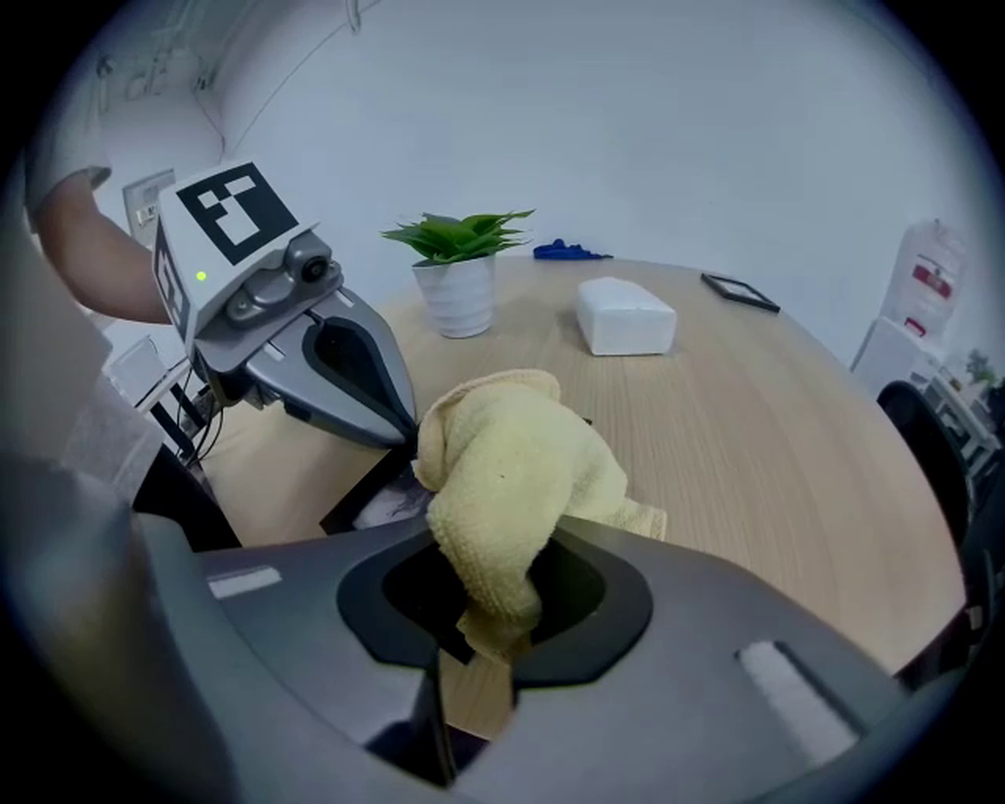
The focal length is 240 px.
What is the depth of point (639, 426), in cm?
16.8
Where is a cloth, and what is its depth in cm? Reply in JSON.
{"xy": [507, 459], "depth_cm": 7.7}
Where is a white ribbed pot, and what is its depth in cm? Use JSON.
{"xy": [459, 291], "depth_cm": 26.1}
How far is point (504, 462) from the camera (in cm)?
7.7
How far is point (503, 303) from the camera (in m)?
0.408
